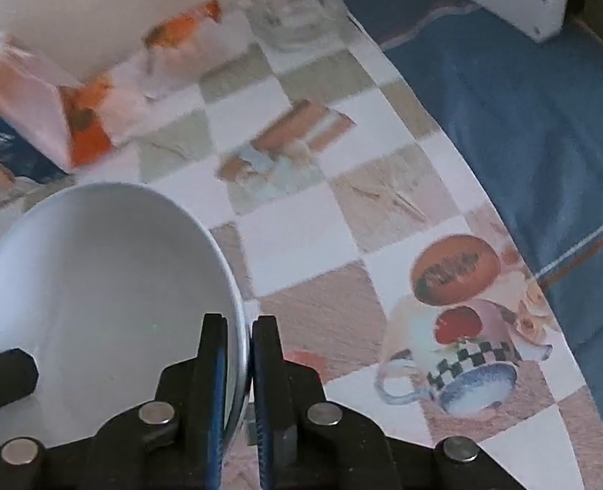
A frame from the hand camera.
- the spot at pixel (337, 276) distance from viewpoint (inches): 10
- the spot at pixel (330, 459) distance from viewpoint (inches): 3
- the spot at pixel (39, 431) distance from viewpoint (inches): 5
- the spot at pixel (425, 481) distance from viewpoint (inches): 3
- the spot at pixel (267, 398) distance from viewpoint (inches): 3
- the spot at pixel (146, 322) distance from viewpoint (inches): 6
